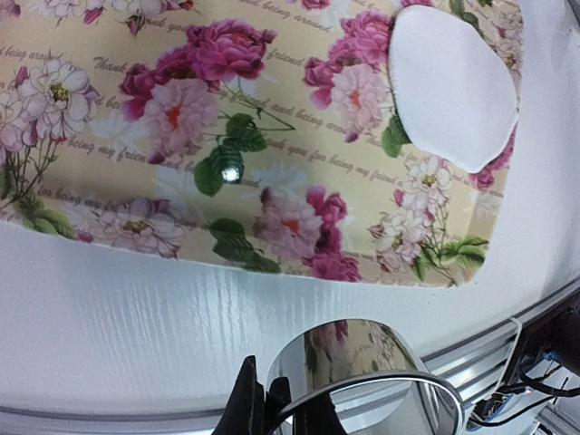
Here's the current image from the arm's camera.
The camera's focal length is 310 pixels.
The spot at pixel column 534, row 82 has a depth from the camera of 18.2 cm.
Measured in 3D, the distance from the spot at pixel column 149, row 381 to the spot at pixel column 127, row 14 is 18.2 cm.
Of the spot at pixel column 546, row 183 and the spot at pixel column 127, row 14, the camera is closer to the spot at pixel column 127, row 14.
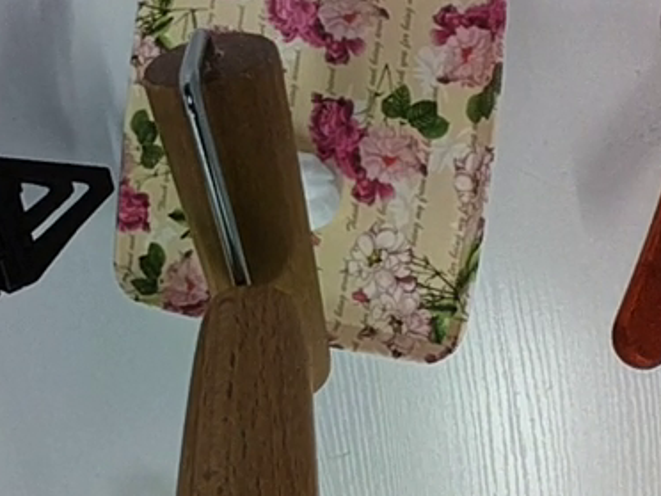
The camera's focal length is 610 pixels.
The spot at pixel column 237, row 22 has a depth from the camera of 33.7 cm.
Measured in 3D, the distance from the spot at pixel column 475, row 159 to the spot at pixel column 622, row 281 is 10.1 cm.
Of the spot at pixel column 123, row 393 and the spot at pixel column 240, row 11, the camera is closer to the spot at pixel column 240, row 11.
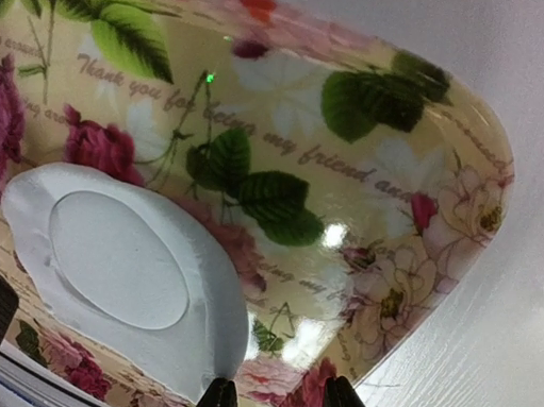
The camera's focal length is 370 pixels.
The spot at pixel column 204, row 349 has a depth from the camera of 11.1 cm.
Measured in 3D, the distance from the spot at pixel column 440, row 314 to the spot at pixel column 224, row 294 is 6.4 cm.
Of the spot at pixel column 98, row 305 and the spot at pixel column 440, row 314, the camera is closer to the spot at pixel column 440, row 314.
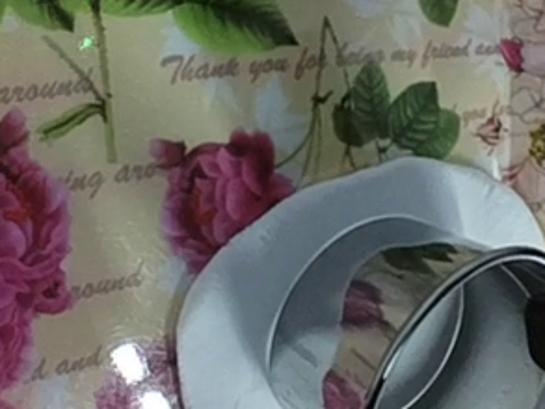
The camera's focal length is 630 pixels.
The spot at pixel column 175, row 132 has a depth from the camera of 12.1 cm.
Measured in 3D, the distance from the spot at pixel column 252, row 110 to the spot at pixel column 400, row 201 is 4.1 cm.
